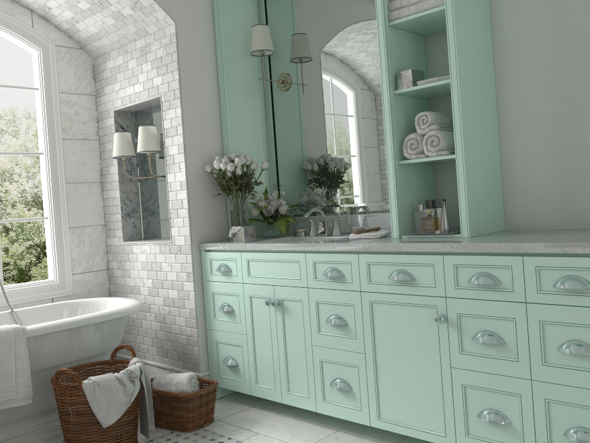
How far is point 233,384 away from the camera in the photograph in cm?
420

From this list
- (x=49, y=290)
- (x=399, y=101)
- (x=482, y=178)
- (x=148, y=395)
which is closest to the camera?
(x=482, y=178)

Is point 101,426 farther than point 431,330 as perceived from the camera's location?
Yes

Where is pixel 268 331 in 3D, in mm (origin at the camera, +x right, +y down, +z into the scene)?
(-175, 721, 3918)

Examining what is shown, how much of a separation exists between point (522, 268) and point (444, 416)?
890 millimetres

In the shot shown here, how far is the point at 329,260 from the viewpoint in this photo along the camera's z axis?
349 centimetres

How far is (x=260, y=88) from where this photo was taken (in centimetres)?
475

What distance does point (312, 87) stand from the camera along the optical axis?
444cm

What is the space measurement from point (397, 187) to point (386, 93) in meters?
0.56

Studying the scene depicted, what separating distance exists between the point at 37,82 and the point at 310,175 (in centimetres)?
234

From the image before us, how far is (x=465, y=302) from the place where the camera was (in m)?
2.91

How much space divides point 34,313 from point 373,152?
2.73 meters

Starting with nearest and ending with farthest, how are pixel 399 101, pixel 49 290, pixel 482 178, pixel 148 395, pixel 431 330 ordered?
pixel 431 330 < pixel 482 178 < pixel 399 101 < pixel 148 395 < pixel 49 290

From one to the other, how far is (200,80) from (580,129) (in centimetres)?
261

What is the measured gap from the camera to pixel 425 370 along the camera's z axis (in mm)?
3104

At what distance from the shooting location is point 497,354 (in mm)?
2823

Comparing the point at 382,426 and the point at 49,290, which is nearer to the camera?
the point at 382,426

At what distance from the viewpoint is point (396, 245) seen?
315 cm

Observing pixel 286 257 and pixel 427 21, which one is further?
pixel 286 257

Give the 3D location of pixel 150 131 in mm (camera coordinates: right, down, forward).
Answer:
(-1086, -680, 4465)

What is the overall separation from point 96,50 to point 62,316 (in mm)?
2194

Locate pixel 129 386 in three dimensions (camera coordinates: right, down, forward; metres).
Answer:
(-0.93, 0.92, 3.36)

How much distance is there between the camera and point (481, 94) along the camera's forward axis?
3.33 metres
